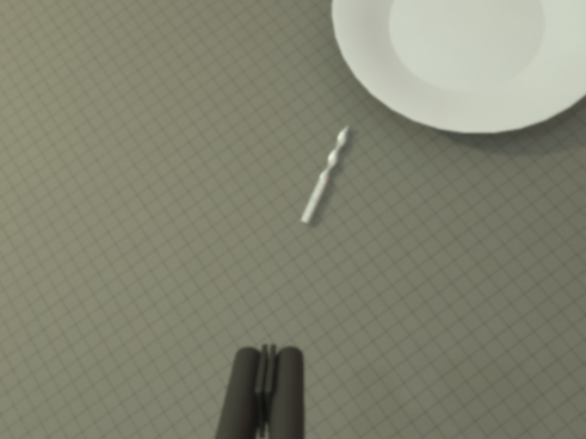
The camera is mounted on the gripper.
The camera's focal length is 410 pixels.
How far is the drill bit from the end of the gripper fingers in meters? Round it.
The drill bit sits 0.19 m from the gripper's fingertips.

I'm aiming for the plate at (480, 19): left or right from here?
To center on the plate, the arm must translate right.

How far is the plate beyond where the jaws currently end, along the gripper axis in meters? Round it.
Looking down the gripper's axis, the fingertips are behind the plate by 0.25 m.

